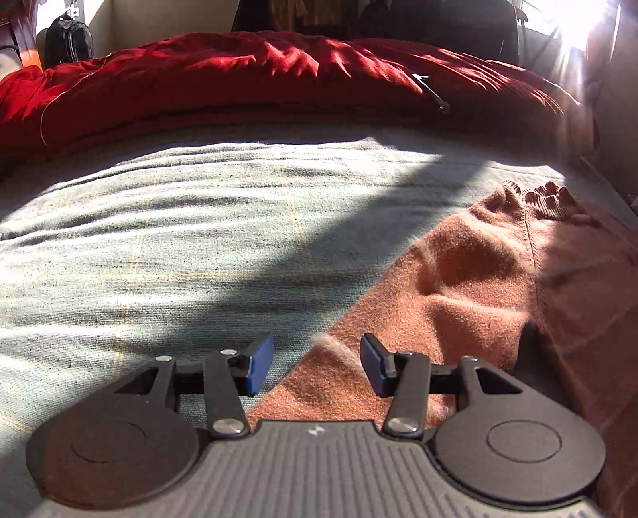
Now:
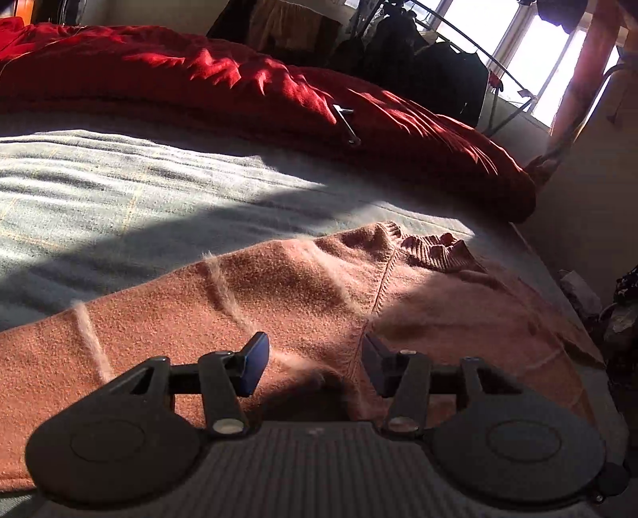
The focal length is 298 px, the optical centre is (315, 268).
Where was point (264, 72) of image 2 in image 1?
[336, 53]
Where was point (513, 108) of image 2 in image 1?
[543, 36]
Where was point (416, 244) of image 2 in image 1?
[536, 198]
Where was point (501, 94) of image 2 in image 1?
[527, 24]
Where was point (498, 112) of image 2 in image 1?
[530, 43]
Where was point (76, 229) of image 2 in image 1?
[246, 250]
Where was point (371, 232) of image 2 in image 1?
[503, 195]
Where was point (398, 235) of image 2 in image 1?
[519, 193]
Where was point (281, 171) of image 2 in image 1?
[400, 149]
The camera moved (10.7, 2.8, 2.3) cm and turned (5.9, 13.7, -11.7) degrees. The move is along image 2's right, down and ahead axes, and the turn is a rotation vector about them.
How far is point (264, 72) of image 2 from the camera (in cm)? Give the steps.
Match in image 1: (336, 53)
Lens distortion: too large to triangulate
Estimated depth ~ 51.1 cm
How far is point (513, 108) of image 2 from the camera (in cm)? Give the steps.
Match in image 1: (543, 36)
Lens distortion: too large to triangulate
Estimated depth ~ 175.6 cm
